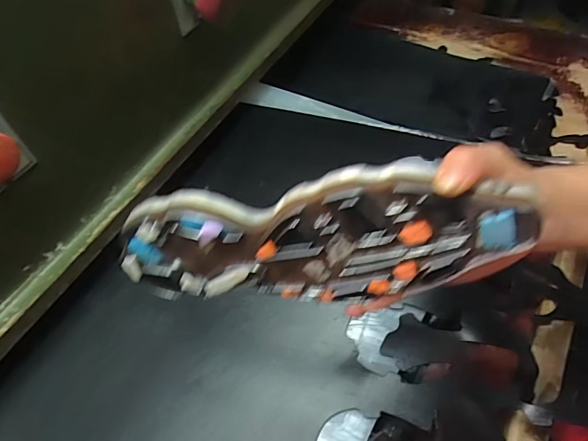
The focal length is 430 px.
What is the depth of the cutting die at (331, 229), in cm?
29.1
